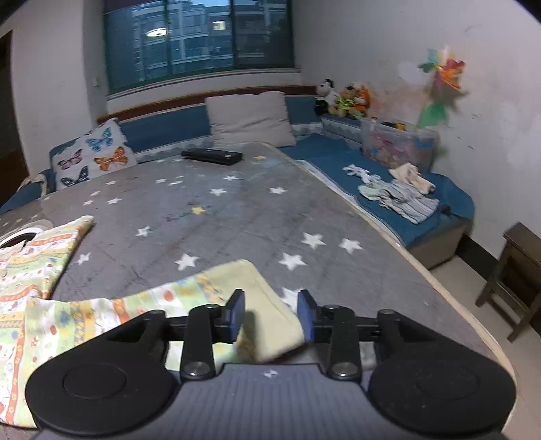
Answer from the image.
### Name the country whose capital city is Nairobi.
Kenya

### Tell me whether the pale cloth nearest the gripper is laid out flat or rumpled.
The cloth is rumpled, with raised folds.

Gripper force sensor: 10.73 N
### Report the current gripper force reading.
The gripper force reading is 10.73 N.

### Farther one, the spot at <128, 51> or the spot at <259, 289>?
The spot at <128, 51>

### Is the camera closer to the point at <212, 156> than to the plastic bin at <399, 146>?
Yes

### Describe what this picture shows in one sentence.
A black gripper is over a grey patterned surface with a pale cloth on it, in a room with a blue bench, assorted items and a window.

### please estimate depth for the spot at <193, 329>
3.0 in

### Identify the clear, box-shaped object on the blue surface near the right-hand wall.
It is a clear plastic bin.

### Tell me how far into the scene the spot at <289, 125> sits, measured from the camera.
69.7 in

